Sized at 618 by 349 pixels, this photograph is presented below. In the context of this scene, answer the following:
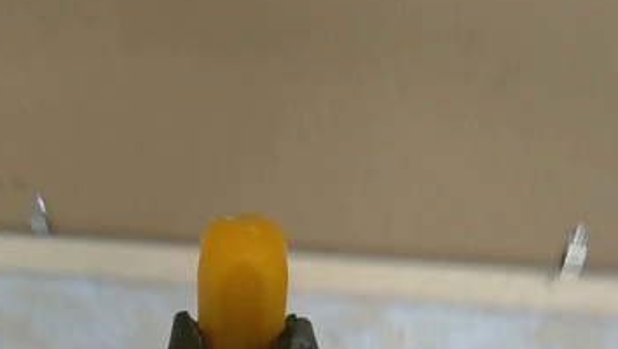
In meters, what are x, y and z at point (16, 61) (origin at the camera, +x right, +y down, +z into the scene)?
(-0.128, -0.049, 0.326)

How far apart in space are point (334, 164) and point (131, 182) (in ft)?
0.292

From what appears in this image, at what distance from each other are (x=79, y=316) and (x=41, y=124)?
0.296 feet

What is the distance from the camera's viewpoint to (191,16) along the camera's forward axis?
321 millimetres

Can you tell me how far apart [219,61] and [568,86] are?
0.143 metres

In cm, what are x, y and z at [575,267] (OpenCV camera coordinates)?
(11.1, 4.0, 32.3)

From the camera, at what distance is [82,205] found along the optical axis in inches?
13.03

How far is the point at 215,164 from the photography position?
0.326m

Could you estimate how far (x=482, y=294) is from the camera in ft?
1.046

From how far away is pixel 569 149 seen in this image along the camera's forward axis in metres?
0.320

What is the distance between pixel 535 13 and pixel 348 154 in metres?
0.093

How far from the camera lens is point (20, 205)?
0.332 metres

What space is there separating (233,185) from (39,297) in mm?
108

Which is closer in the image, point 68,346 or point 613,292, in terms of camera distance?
point 613,292

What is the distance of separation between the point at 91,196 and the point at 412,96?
146mm

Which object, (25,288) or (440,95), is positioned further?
(25,288)

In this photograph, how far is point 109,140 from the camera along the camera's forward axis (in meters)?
0.327

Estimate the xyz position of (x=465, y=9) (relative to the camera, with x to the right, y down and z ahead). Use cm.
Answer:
(6.2, -6.6, 31.6)

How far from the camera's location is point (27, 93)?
32.7 centimetres

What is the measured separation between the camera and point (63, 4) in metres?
0.322

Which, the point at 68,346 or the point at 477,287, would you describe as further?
the point at 68,346
